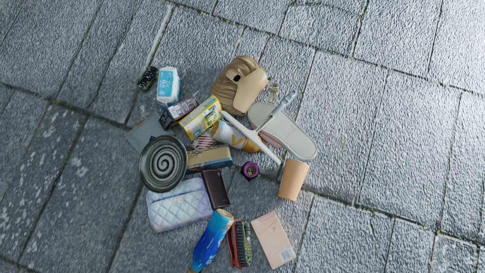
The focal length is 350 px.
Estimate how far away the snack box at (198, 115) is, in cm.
109.7
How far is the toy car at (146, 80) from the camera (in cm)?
119.0
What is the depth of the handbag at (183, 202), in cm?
106.7
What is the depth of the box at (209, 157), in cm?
109.8
